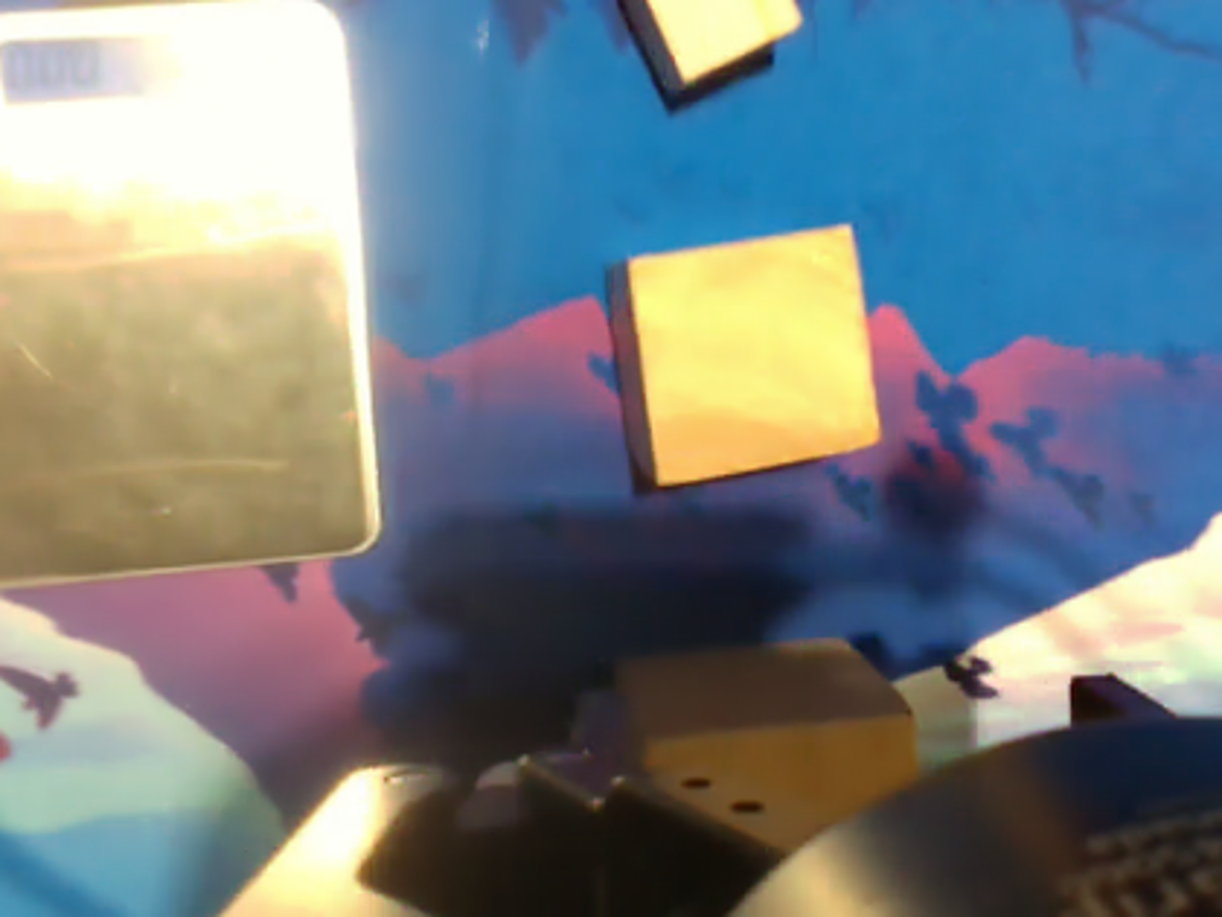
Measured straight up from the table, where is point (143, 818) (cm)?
0.0 centimetres
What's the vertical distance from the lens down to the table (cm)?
32.1 centimetres
